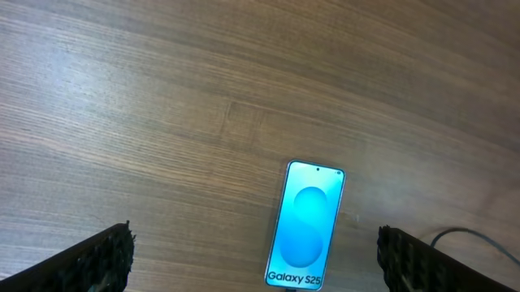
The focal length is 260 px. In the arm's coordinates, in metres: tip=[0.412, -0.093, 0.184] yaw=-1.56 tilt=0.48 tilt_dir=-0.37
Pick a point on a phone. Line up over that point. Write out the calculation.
Phone: at (314, 181)
Where the gripper would land: (225, 173)
Gap right in the image ≈ 0.101 m
Gap up in the image ≈ -0.009 m
Image right, in the arm's axes = (cos(yaw), sin(yaw)) = (cos(-1.56), sin(-1.56)) = (0.011, -1.000)
Image up, in the arm's axes = (-sin(yaw), cos(yaw)) = (1.000, 0.011)
Move = gap right × image right + gap up × image up = 0.101 × (0.011, -1.000) + (-0.009) × (1.000, 0.011) = (-0.008, -0.101) m
Target = tip + move = (0.412, -0.093) + (-0.008, -0.101) = (0.404, -0.194) m
Length of the move = √((-0.008)² + (-0.101)²) = 0.101 m
Lined up already (within 0.02 m)? 0.101 ≥ 0.02, so no
